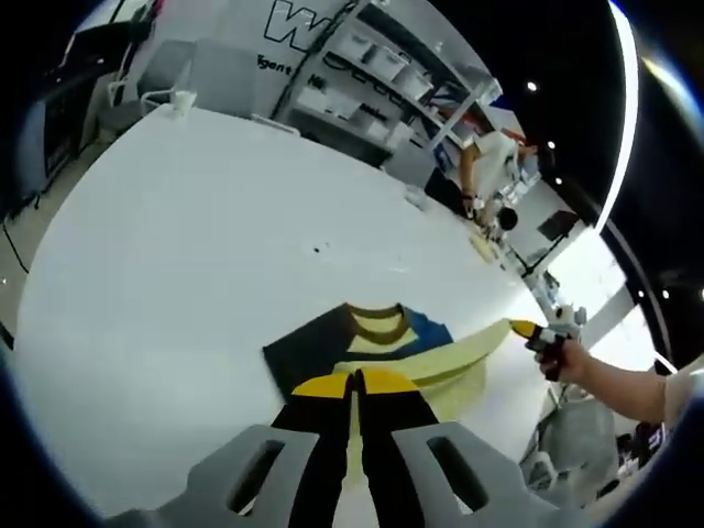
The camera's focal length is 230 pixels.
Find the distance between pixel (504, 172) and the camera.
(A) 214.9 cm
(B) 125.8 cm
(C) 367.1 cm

B

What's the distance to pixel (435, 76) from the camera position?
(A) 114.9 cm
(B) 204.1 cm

B

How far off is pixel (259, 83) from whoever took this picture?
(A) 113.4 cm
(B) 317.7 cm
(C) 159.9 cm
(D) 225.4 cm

C

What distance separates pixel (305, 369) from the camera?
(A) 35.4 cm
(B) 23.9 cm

B

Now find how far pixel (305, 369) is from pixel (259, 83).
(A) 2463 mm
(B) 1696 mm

A

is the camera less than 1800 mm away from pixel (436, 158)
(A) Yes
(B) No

B

